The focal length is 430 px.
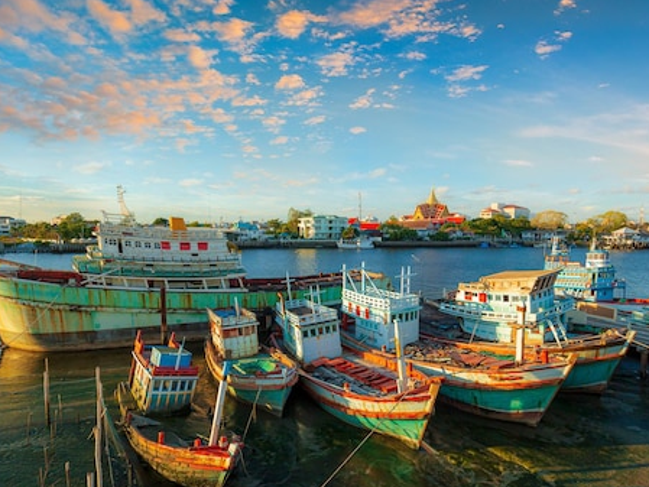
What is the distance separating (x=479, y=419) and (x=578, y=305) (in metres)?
19.1

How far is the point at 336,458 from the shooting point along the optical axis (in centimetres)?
1850

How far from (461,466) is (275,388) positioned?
990 cm

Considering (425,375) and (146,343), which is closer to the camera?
(425,375)

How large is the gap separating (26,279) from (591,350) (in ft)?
135

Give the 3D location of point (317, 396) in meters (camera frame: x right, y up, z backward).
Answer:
(-0.35, -8.43, -23.04)

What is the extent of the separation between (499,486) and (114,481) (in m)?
15.1

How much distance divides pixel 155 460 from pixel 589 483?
17145 mm

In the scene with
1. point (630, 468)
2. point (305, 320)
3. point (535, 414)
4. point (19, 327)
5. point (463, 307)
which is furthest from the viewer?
point (19, 327)

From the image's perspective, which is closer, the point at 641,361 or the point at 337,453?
the point at 337,453

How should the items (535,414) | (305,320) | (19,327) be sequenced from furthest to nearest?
(19,327) > (305,320) > (535,414)

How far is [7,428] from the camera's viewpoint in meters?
21.7

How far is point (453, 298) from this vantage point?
109 ft

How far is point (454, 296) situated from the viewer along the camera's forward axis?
34.0 metres

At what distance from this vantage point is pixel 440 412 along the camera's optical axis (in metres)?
22.6

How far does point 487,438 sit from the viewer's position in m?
19.8

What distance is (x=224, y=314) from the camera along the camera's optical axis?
34.2m

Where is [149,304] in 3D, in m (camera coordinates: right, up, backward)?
(-14.67, -5.25, -36.63)

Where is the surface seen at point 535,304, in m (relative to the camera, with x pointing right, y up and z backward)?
(14.24, -4.17, -27.82)

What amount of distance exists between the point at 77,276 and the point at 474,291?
32370 mm

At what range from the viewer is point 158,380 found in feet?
74.5

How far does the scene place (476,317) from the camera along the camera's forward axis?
96.1 feet
